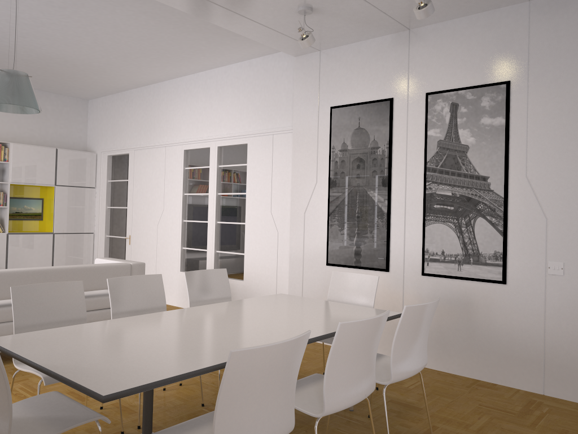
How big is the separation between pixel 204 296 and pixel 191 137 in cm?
373

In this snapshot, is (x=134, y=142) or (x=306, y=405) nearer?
(x=306, y=405)

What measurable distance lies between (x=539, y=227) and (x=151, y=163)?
5902mm

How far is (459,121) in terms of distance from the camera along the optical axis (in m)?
4.65

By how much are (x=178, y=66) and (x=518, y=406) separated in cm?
585

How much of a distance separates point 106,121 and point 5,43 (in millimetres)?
2791

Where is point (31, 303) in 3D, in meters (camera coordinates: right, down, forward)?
(-1.66, 0.62, 3.24)

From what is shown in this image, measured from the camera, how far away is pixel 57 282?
11.2 feet

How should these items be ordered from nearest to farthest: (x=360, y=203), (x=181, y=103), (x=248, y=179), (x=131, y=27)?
(x=360, y=203)
(x=131, y=27)
(x=248, y=179)
(x=181, y=103)

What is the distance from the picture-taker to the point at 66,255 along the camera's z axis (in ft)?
28.9

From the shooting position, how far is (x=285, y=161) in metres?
6.26

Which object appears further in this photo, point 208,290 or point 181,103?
point 181,103

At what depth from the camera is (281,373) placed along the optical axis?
6.80ft

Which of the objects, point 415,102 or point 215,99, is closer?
point 415,102

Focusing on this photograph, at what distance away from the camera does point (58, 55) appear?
6756 mm

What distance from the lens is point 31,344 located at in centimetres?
259

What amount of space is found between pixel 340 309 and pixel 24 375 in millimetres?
2766

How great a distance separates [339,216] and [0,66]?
562cm

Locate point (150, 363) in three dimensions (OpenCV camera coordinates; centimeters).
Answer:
(-64, 73, 232)

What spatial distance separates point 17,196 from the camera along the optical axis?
333 inches

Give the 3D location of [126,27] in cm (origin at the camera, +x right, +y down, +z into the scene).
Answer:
(-184, -203, 569)

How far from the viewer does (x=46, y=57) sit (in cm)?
690

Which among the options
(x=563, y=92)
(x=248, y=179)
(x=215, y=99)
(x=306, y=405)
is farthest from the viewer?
(x=215, y=99)
